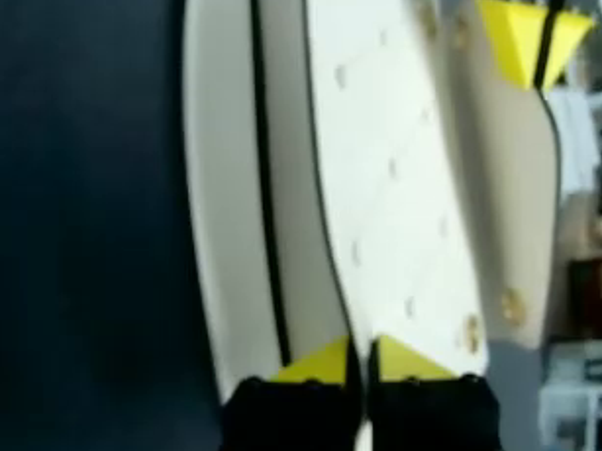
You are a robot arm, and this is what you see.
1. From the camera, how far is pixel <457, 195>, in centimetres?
Looks like 16.8 centimetres.
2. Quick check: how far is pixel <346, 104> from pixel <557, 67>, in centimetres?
About 10.4 centimetres.
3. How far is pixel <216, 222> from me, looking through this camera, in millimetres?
Somewhere near 137 millimetres.
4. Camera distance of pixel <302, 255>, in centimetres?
14.2 centimetres.
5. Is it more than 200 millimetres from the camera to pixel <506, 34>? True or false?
False.
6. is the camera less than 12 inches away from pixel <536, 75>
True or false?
True.
